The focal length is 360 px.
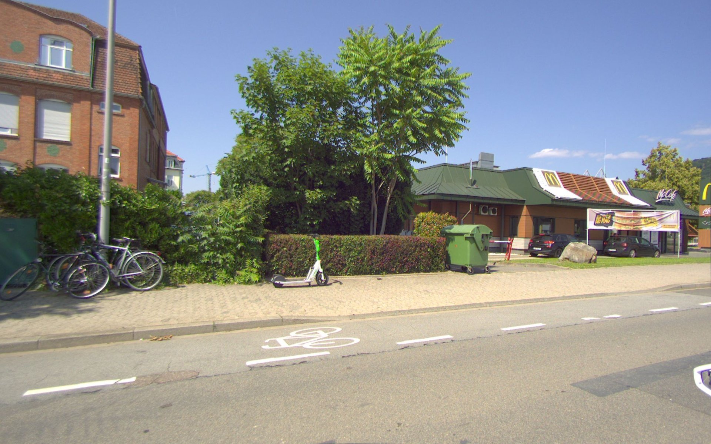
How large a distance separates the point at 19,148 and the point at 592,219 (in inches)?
1311

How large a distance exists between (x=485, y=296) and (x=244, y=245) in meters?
5.54

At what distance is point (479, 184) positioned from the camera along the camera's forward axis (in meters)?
22.8

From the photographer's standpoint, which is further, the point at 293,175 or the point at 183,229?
the point at 293,175

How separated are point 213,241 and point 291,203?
511 centimetres

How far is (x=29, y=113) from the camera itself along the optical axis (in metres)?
22.5

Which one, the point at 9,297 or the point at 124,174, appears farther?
the point at 124,174

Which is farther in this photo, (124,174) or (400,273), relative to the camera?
(124,174)

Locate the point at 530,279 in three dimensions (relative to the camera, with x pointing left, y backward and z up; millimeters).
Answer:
(-4840, -10256, -1481)

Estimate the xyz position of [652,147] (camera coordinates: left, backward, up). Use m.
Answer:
(-38.87, -48.12, 9.81)

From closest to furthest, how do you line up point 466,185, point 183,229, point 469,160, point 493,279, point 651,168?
point 183,229
point 493,279
point 466,185
point 469,160
point 651,168

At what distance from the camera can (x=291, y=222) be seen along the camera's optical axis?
404 inches

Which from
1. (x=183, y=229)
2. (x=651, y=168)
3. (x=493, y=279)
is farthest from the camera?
(x=651, y=168)

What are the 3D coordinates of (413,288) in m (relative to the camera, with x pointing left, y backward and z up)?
(-1.26, -8.26, -1.40)

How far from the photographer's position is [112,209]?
24.1ft

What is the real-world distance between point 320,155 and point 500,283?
5858mm

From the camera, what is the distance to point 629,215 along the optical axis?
18.5m

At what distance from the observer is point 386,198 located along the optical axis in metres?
11.9

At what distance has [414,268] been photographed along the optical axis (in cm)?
1053

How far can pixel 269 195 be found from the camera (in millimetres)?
10467

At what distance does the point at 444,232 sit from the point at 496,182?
47.3ft

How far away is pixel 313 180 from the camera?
34.5 feet

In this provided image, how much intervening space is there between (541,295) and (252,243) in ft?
22.2
